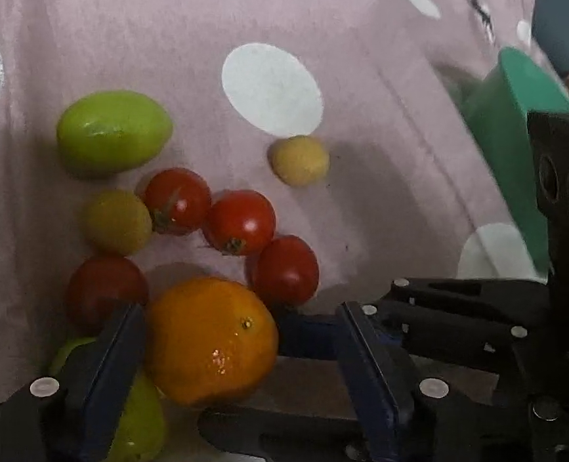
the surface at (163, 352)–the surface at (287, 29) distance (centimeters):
22.7
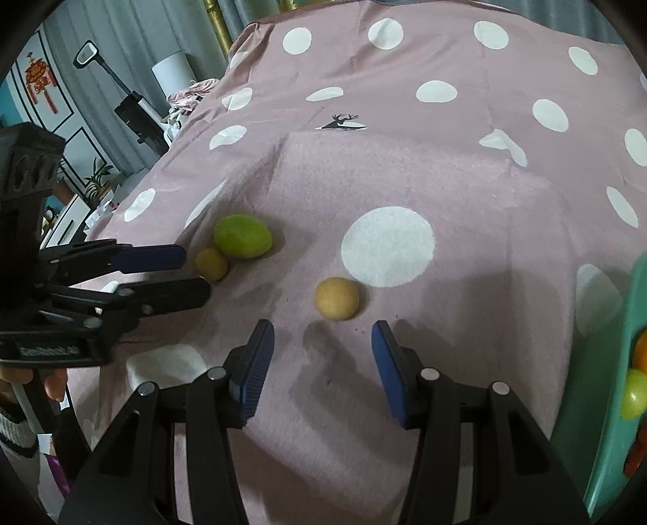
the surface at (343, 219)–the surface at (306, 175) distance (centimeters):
6.6
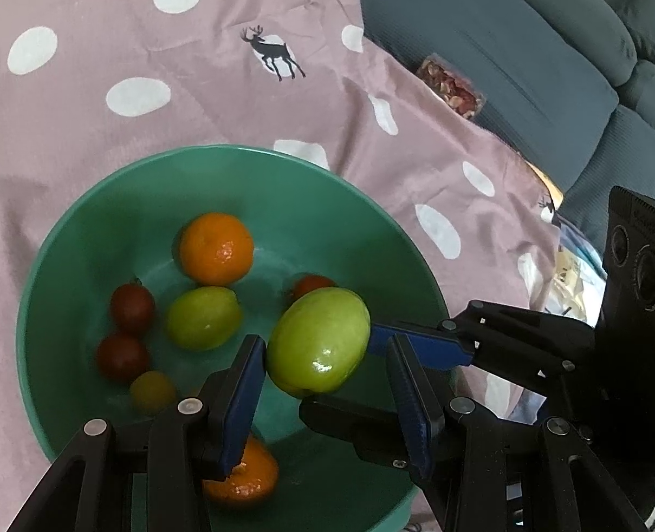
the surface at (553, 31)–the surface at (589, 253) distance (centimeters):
49.1
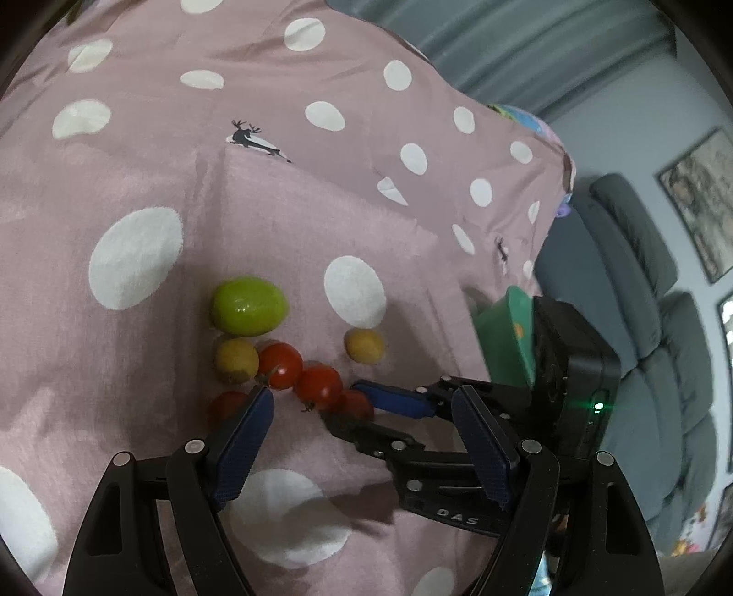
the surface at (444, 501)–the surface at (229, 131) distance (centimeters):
35.3
